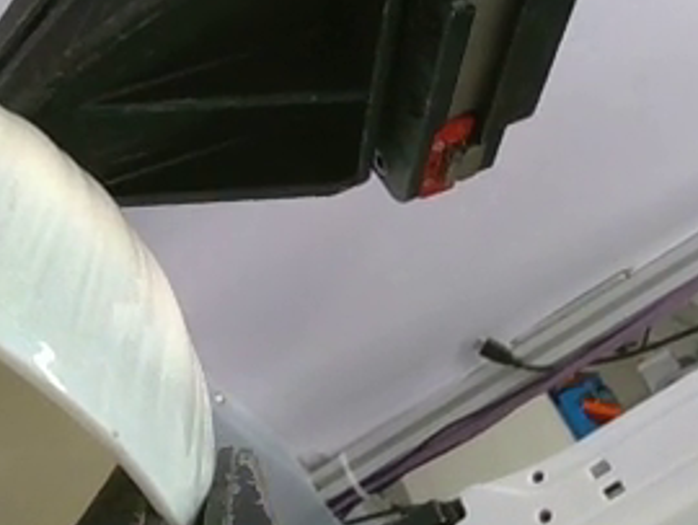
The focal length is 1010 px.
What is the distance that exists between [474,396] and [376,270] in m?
0.161

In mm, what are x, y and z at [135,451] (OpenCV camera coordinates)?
(-23, 20, 107)

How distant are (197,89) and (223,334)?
1.868 ft

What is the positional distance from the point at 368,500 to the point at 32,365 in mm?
779

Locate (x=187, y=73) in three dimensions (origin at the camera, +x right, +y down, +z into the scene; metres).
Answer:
(-0.027, -0.031, 0.166)

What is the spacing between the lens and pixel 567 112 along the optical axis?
689mm

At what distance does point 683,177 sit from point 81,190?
706mm

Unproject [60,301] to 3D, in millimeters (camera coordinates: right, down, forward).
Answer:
(-31, 4, 105)

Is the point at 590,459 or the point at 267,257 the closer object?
the point at 590,459

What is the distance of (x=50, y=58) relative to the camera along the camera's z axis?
0.501ft

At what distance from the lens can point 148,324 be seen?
119 millimetres

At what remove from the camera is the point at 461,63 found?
159 millimetres

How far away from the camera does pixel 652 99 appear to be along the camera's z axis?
70.4 cm

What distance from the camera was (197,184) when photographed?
181mm

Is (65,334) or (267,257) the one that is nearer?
(65,334)

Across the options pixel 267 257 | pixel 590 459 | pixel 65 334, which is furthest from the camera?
pixel 267 257

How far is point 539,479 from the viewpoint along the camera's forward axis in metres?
0.441

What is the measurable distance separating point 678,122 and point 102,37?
63.9cm

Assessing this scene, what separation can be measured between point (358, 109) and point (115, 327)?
0.248 ft

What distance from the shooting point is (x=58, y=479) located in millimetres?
161

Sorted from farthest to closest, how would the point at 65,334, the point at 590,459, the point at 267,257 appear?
the point at 267,257 → the point at 590,459 → the point at 65,334

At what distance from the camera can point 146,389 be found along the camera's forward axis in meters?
0.113
